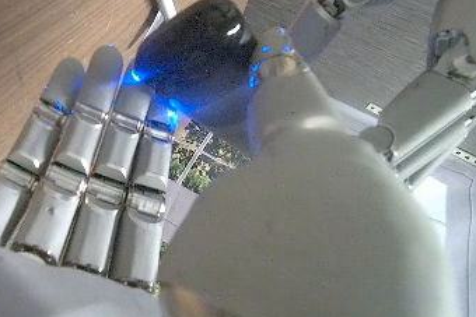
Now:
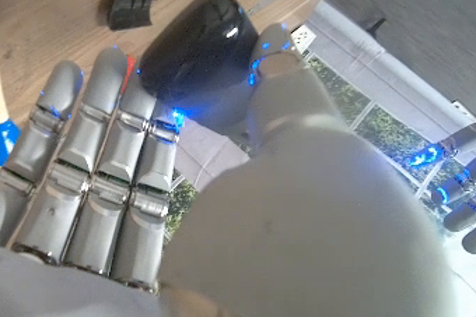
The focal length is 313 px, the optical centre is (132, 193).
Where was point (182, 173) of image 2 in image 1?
hidden
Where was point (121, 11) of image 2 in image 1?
hidden
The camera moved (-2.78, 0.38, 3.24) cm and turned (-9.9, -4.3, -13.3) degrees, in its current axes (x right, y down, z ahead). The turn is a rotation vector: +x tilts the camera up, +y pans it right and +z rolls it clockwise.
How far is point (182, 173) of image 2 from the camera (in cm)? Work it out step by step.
Match in image 1: hidden, so can't triangulate
Depth by eye ≈ 68.7 cm
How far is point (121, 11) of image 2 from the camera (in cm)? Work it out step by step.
Match in image 1: hidden, so can't triangulate
Depth by eye ≈ 27.4 cm
